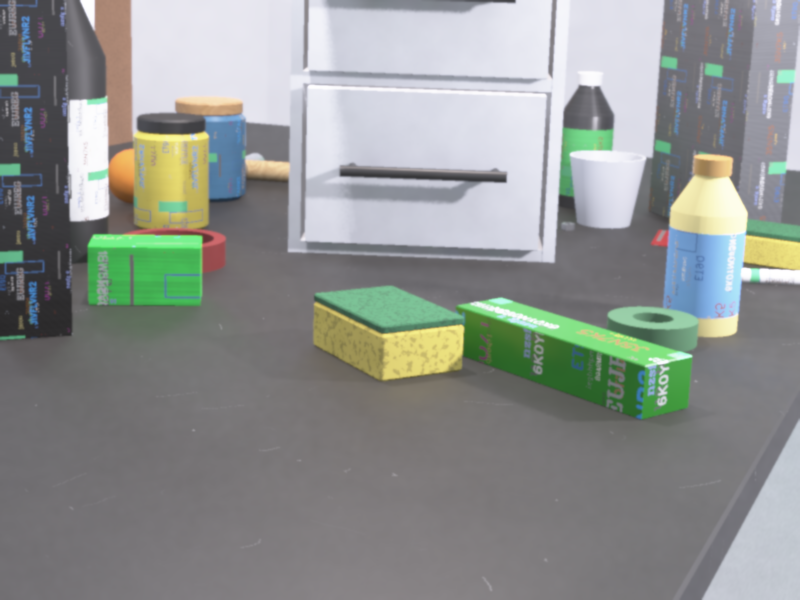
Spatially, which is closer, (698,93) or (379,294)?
(379,294)

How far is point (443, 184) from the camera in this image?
4.572 ft

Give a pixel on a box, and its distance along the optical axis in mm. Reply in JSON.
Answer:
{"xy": [145, 270], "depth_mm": 1192}

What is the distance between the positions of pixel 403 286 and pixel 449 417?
1.209ft

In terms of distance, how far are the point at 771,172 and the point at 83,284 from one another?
73.1cm

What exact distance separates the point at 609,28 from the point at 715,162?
13.676 ft

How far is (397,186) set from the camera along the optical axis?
1396mm

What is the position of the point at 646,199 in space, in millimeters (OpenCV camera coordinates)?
(304, -124, 1799)

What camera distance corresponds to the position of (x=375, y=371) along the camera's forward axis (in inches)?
39.93

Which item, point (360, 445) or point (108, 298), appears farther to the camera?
point (108, 298)

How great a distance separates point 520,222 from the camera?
1.399 meters

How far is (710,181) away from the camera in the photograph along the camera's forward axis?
1.148 meters

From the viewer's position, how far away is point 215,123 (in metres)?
1.651

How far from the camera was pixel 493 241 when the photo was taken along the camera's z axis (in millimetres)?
1405

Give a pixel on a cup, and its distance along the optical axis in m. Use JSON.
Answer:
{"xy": [605, 187], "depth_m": 1.586}

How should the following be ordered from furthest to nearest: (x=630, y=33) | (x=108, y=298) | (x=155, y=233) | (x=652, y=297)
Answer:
(x=630, y=33) → (x=155, y=233) → (x=652, y=297) → (x=108, y=298)

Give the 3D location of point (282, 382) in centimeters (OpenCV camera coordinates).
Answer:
(-8.1, 5.7, 100.4)

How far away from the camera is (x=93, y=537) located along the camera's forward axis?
0.735m

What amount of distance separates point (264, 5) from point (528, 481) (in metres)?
3.637
